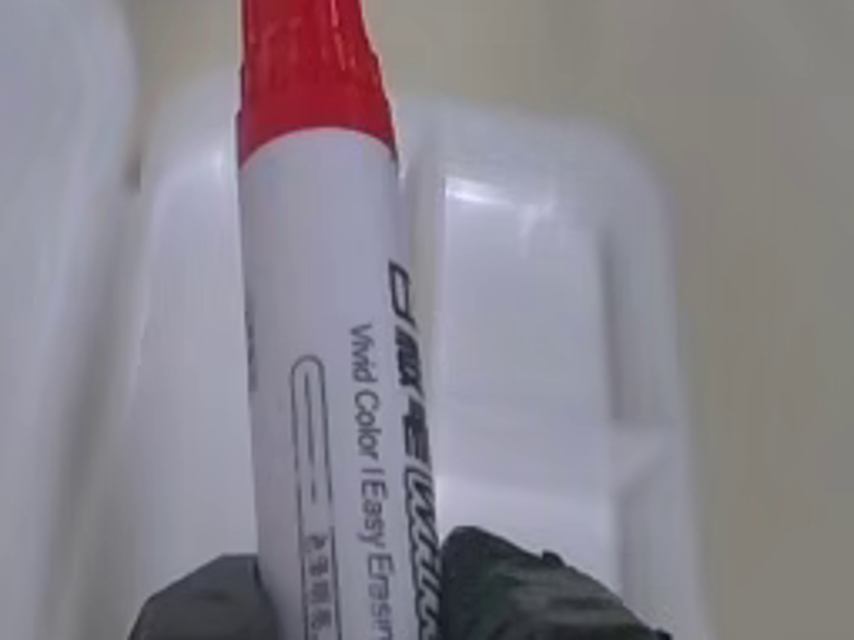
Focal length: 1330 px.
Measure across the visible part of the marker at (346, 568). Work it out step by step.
True size: about 1.2 cm
Opposite edges: (264, 572), (438, 564)
Apparent size = sqrt((438 - 264)^2 + (572 - 564)^2) = 174 px
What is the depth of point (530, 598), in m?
0.08
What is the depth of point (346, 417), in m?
0.09
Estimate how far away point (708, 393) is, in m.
0.22
